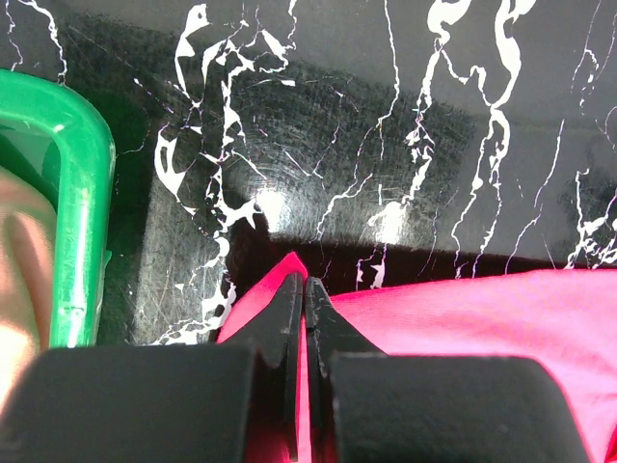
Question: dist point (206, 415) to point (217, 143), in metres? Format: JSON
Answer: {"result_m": 0.152}

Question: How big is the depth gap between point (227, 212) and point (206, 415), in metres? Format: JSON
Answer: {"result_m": 0.149}

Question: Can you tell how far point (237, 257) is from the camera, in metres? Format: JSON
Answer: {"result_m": 0.188}

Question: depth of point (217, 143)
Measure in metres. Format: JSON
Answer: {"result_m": 0.168}

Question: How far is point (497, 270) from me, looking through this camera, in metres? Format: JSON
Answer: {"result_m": 0.247}

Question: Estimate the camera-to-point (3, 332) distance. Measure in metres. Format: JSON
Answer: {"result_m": 0.124}

